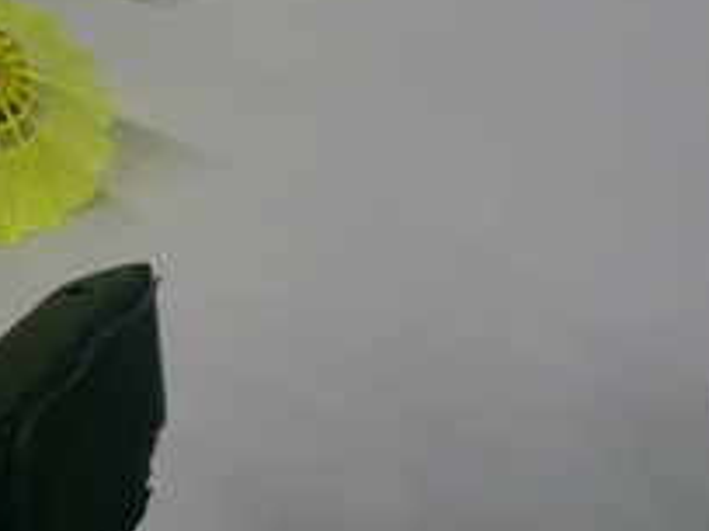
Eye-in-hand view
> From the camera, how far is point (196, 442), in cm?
about 15.4cm
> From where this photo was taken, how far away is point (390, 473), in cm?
about 14.4cm
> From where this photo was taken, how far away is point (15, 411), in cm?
about 6.6cm
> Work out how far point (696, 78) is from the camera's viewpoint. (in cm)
about 21.1cm
